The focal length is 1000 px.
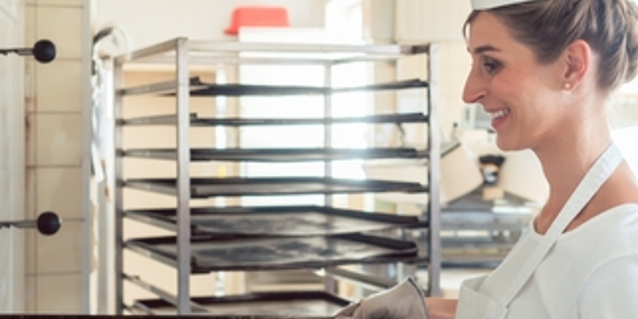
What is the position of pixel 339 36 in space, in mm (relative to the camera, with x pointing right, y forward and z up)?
(151, 7238, 884)

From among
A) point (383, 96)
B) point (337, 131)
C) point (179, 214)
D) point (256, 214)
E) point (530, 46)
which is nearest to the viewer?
point (530, 46)

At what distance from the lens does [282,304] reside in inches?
144

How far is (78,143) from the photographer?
3.74m

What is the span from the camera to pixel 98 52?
4.48 metres

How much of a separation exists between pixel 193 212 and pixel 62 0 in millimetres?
902

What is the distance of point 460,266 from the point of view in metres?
4.76

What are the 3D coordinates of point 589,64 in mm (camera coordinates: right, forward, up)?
(403, 1479, 142)

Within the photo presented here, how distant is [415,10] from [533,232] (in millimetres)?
3914

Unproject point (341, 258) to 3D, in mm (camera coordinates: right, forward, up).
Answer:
(72, 3159, -312)

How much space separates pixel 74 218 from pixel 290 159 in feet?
3.22

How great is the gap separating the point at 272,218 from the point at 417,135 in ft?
6.31

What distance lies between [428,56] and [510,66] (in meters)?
1.72

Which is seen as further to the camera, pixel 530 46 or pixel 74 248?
pixel 74 248

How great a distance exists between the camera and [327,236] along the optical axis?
342cm

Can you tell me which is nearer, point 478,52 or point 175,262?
point 478,52

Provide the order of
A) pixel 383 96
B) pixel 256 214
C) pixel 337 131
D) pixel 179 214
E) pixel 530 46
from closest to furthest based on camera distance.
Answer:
pixel 530 46
pixel 179 214
pixel 256 214
pixel 383 96
pixel 337 131

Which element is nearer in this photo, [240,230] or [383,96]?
[240,230]

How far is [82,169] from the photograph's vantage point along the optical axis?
3.73m

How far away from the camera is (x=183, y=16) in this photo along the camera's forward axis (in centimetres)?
782

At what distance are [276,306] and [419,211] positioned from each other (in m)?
1.76

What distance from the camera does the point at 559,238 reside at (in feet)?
4.89

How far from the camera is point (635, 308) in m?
1.31
